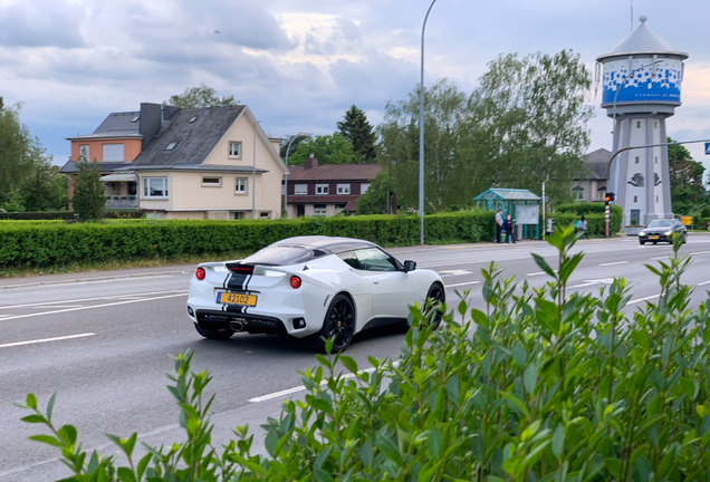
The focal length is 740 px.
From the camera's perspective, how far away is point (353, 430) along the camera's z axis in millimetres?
1937

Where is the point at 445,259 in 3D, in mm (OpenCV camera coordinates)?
(3200, 648, 26062)

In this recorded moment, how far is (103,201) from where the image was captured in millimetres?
26766

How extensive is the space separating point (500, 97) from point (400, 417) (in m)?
62.4

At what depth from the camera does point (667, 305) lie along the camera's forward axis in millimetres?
2717

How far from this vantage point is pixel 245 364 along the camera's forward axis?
28.4ft

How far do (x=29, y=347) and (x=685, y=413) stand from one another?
875 cm

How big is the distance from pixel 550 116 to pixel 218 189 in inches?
1099

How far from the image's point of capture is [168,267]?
72.1 ft

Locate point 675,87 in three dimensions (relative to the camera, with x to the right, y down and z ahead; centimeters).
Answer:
(3013, -1441, 6956)

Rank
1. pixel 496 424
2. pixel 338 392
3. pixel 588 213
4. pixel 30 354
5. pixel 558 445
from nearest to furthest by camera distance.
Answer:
pixel 558 445 → pixel 496 424 → pixel 338 392 → pixel 30 354 → pixel 588 213

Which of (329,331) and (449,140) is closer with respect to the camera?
(329,331)

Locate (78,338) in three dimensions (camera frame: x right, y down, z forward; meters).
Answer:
(-3.73, 1.32, 10.02)

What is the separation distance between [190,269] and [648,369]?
2019 centimetres

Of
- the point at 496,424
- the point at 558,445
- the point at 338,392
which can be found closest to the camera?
the point at 558,445

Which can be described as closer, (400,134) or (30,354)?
(30,354)

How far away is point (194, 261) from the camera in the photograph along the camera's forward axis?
23719 millimetres

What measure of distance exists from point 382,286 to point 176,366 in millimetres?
8141

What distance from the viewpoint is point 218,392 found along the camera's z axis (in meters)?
7.30

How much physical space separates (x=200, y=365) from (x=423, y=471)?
7.32 m

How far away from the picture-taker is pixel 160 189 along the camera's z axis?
189 feet

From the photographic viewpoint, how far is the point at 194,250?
942 inches

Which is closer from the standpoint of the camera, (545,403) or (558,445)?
(558,445)
